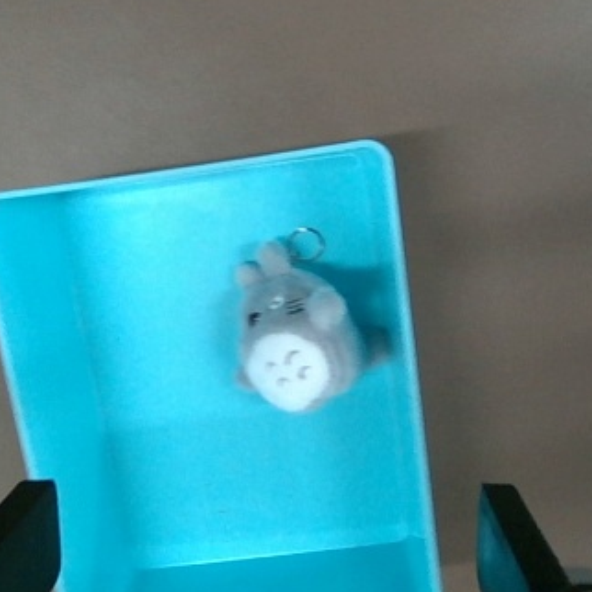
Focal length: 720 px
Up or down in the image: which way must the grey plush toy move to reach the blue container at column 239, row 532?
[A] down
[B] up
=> [A]
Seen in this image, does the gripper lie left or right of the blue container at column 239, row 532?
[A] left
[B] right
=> [B]
